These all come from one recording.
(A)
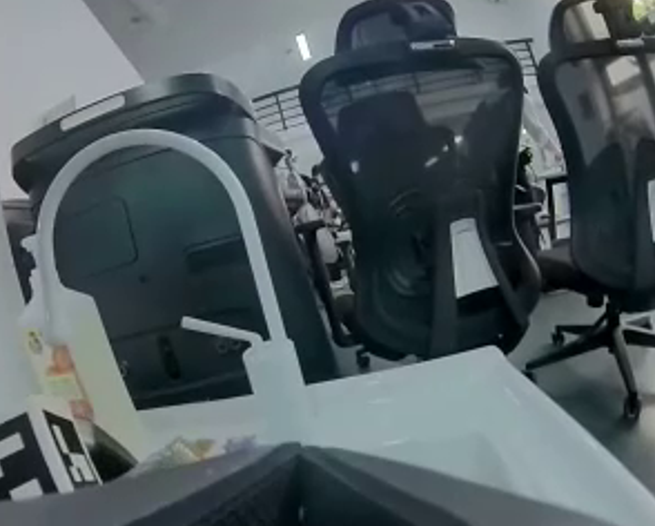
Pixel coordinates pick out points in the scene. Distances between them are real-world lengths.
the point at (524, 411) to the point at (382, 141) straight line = 1.8ft
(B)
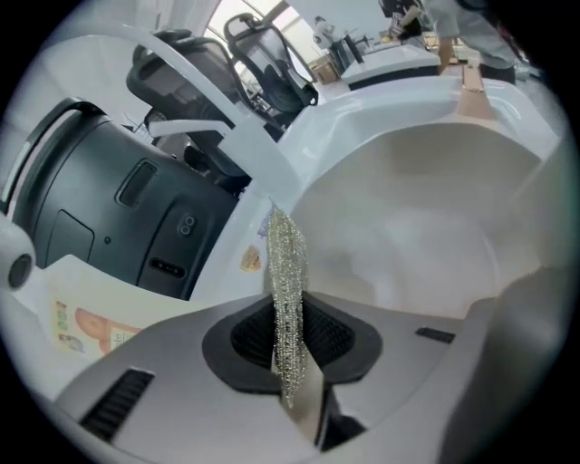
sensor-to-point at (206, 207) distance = 1.1ft
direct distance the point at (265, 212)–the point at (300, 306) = 0.5ft
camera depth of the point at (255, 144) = 0.5ft
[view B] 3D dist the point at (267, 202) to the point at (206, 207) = 0.8ft
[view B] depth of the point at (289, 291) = 0.3ft
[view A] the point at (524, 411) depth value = 0.9ft
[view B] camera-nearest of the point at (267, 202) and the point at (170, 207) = the point at (267, 202)
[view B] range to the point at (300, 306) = 0.3ft
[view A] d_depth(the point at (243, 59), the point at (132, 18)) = 3.3ft
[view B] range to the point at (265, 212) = 0.7ft
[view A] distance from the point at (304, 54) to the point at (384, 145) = 18.0ft
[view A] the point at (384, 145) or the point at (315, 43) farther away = the point at (315, 43)
